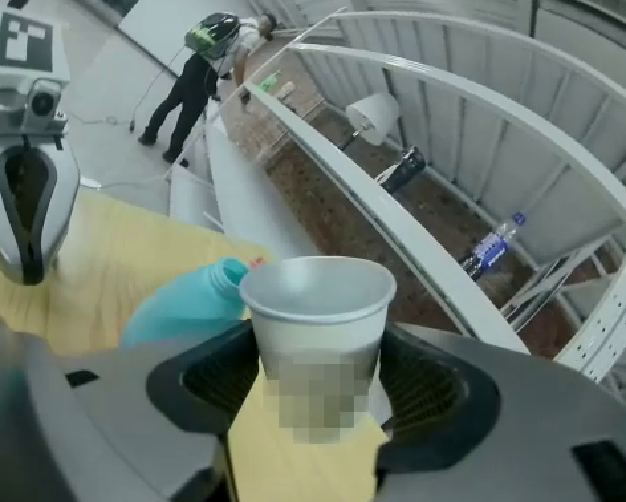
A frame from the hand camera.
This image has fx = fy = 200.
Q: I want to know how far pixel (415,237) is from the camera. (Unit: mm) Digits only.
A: 354
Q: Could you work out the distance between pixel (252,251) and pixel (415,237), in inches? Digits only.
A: 13.1
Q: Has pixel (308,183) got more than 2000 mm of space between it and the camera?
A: no
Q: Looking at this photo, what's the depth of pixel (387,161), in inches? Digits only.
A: 44.4
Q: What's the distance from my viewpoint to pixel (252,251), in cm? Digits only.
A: 42.1
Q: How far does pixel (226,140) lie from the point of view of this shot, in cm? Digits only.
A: 127.5
